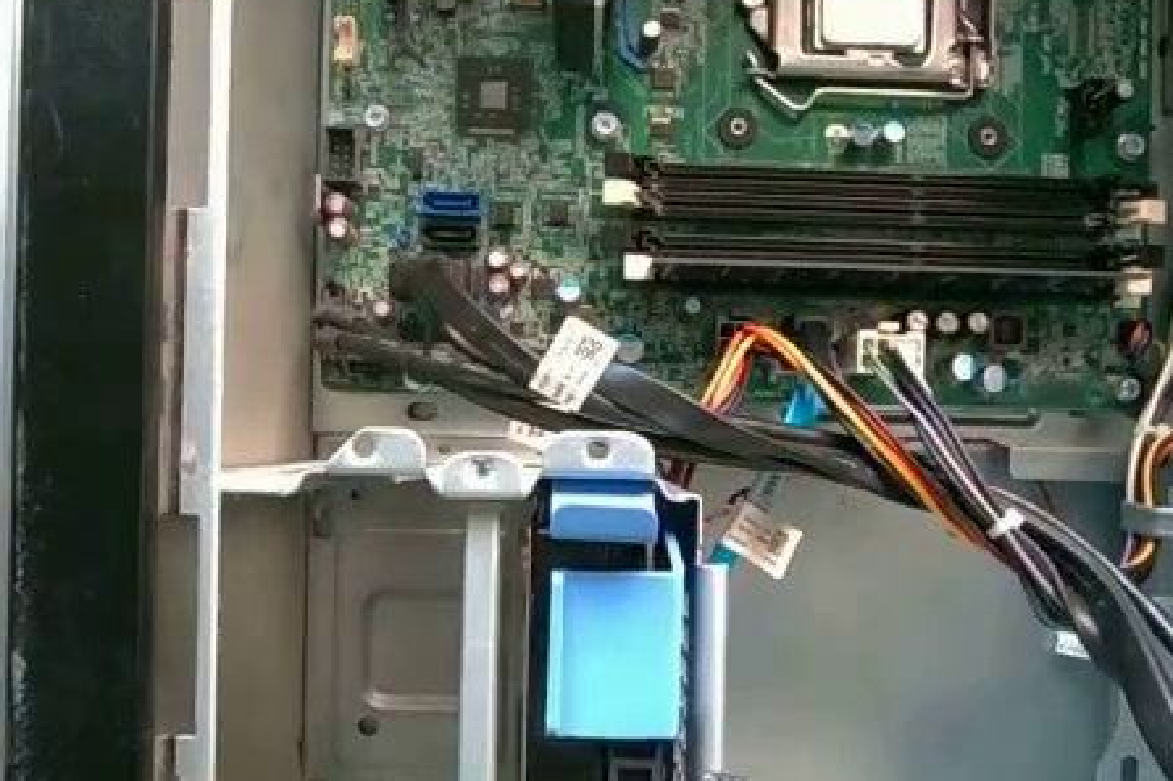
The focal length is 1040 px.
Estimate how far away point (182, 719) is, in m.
0.148
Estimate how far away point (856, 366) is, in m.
0.284
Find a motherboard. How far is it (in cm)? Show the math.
Location: (695, 64)
Endpoints: (327, 103), (1150, 103)
Span in pixels = 1150 - 327 = 823 px
Actual span ≈ 24.3 cm
Depth = focal length · actual span / span in pixels = 1040 · 24.3 / 823 = 30.7 cm
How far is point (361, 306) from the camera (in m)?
0.296
